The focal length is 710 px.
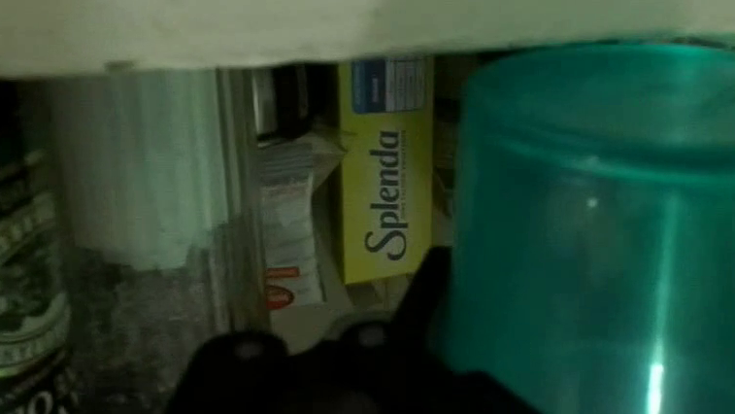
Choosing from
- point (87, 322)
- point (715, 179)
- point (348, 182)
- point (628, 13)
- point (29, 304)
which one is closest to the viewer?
point (715, 179)

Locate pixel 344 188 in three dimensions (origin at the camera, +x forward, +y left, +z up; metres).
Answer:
(0.347, 0.010, 0.009)

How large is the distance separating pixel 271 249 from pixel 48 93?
0.394 ft

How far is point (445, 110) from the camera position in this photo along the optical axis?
0.362 m

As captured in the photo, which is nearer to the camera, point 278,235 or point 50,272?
point 50,272

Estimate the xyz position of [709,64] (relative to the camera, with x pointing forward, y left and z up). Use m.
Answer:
(0.133, -0.068, 0.028)

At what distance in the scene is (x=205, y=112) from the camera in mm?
204

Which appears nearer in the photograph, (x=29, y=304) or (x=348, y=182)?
(x=29, y=304)

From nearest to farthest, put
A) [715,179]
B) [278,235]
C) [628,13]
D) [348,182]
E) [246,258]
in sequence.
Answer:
[715,179] → [628,13] → [246,258] → [278,235] → [348,182]

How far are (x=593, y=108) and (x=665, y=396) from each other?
0.050m

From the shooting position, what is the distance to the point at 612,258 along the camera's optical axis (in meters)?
0.110

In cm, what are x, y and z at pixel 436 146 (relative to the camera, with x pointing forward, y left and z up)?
(36.5, -3.6, 3.1)

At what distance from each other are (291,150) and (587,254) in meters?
0.181

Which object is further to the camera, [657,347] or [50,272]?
[50,272]

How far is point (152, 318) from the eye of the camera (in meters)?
0.215

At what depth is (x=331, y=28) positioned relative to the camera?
109 millimetres

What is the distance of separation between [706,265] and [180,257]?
15.1 centimetres

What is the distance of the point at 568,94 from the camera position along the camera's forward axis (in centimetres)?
12.3

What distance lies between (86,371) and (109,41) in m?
0.127

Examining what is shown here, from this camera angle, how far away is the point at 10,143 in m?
0.158

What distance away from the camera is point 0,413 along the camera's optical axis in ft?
0.530

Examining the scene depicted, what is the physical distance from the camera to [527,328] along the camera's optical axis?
12.1 cm

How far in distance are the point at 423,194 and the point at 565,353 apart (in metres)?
0.248
